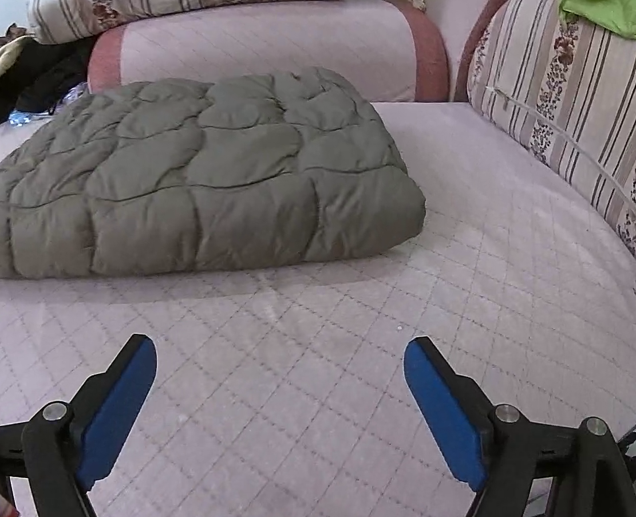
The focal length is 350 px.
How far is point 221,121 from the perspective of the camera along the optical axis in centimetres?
35.2

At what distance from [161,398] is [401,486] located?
186mm

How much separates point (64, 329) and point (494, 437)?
13.25 inches

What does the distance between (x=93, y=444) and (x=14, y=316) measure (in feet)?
1.063

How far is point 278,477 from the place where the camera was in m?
0.202

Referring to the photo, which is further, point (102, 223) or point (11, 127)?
point (11, 127)

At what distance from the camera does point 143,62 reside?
1.889 ft

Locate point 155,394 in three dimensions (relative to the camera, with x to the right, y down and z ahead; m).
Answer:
(-0.120, 0.105, 0.233)

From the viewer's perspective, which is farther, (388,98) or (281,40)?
(388,98)

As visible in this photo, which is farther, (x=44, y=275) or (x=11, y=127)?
(x=11, y=127)

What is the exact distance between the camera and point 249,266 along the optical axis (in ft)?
1.048

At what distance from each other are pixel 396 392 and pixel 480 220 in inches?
10.26

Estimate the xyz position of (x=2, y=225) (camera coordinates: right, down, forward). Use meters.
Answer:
(-0.306, -0.029, 0.239)

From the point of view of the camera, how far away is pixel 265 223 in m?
0.288

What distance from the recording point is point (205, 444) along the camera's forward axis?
21.1 centimetres

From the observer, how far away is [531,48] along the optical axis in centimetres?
50.8

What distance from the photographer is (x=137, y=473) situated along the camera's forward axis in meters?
0.186

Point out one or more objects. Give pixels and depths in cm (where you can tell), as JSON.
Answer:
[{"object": "bed", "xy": [344, 363], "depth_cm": 27.0}, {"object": "striped cushion", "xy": [630, 122]}]
